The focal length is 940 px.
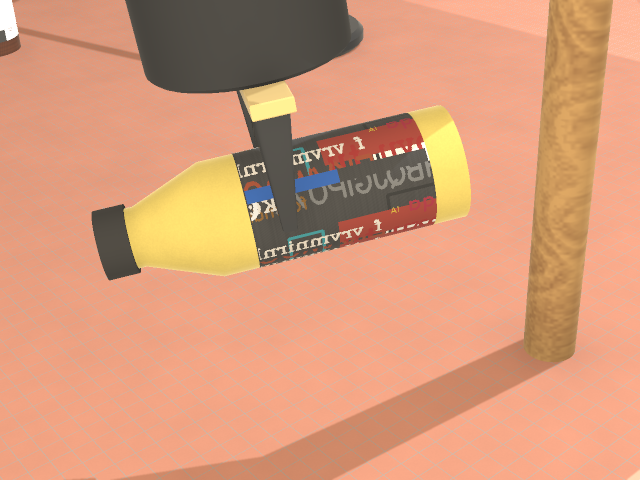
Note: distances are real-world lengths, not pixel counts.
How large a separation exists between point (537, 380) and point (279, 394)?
13.6cm

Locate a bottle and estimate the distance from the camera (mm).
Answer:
(331,200), 380 mm

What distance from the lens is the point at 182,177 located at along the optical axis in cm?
38.7

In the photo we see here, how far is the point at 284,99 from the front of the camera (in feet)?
1.057

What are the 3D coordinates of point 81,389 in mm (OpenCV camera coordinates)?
(-128, 80, 506)

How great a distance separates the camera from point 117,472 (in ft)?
1.470

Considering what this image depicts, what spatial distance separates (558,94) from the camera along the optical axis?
0.438m

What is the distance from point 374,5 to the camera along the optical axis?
1143 millimetres

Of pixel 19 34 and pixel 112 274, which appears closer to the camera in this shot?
pixel 112 274

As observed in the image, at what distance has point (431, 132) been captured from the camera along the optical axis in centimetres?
38.8

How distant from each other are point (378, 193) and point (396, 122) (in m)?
0.033

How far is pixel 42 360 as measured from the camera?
530 millimetres

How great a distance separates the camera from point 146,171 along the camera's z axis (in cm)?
74.8

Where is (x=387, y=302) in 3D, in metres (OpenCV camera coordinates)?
(0.041, 0.038, 0.567)

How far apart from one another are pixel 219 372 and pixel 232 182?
0.166 m

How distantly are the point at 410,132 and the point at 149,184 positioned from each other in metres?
0.378

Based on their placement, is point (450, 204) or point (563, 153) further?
point (563, 153)

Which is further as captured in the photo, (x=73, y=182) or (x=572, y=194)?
(x=73, y=182)
